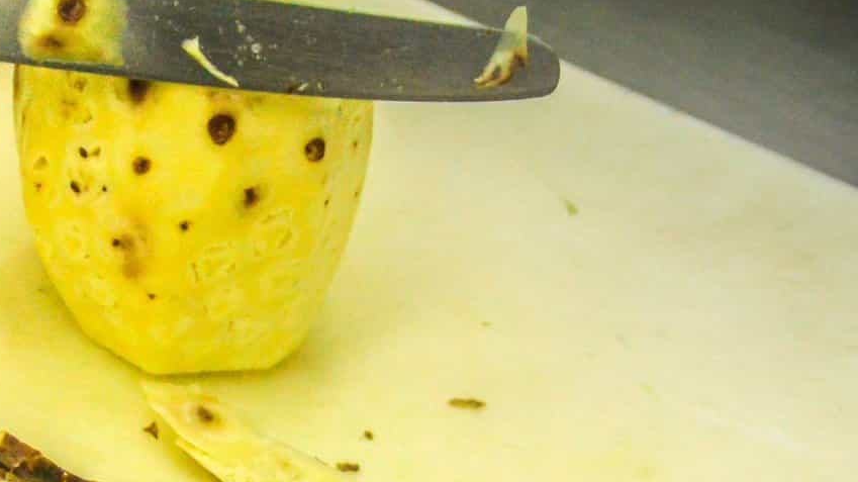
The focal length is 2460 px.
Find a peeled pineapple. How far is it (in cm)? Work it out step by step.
Position in the image: (188, 210)
Opposite edges: (19, 150), (337, 263)
Apparent span = √((337 − 19)² + (263 − 150)²) = 337 px
Actual span ≈ 9.8 cm
Distance = focal length × actual span ÷ apparent span = 2460 × 9.8 ÷ 337 = 71.5 cm
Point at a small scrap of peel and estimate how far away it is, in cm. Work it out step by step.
Position in the image: (507, 51)
Opposite edges: (490, 86), (523, 5)
Apparent span = √((523 − 490)² + (86 − 5)²) = 87 px
Actual span ≈ 2.6 cm
Distance = focal length × actual span ÷ apparent span = 2460 × 2.6 ÷ 87 = 73.5 cm
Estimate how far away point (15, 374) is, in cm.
74.9
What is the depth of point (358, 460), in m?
0.736
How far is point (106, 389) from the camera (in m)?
0.748
